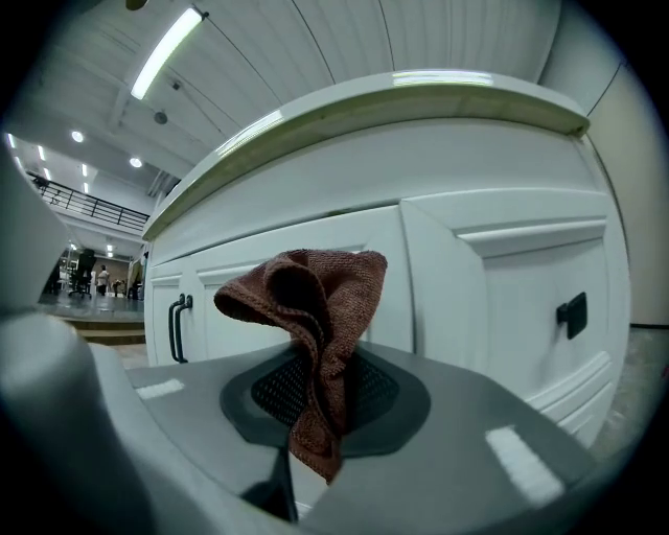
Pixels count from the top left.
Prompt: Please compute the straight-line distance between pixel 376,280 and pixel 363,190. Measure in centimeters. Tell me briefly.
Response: As the crow flies, pixel 376,280 to pixel 363,190 is 7.6 centimeters.

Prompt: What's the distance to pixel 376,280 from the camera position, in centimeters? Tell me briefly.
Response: Relative to the camera, pixel 376,280 sits at a depth of 9.0 centimeters.

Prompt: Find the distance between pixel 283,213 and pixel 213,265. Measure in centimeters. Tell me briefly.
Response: The direct distance between pixel 283,213 and pixel 213,265 works out to 11.7 centimeters.

